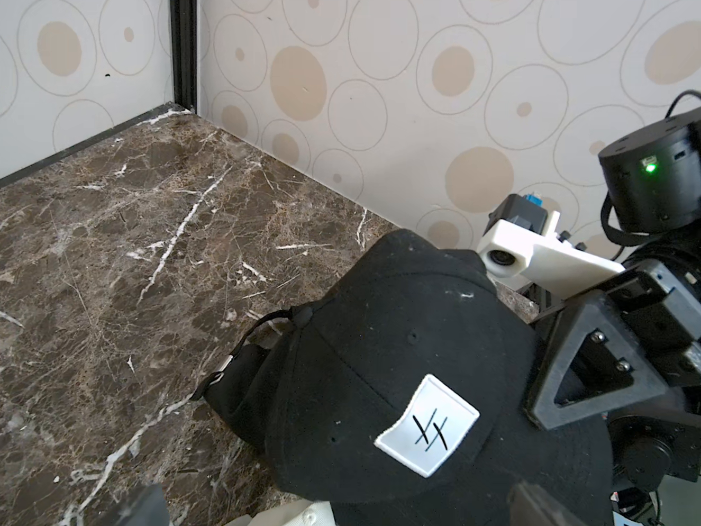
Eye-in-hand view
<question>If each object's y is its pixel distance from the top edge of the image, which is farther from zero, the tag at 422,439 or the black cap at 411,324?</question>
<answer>the tag</answer>
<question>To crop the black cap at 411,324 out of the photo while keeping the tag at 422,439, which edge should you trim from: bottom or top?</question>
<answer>top</answer>
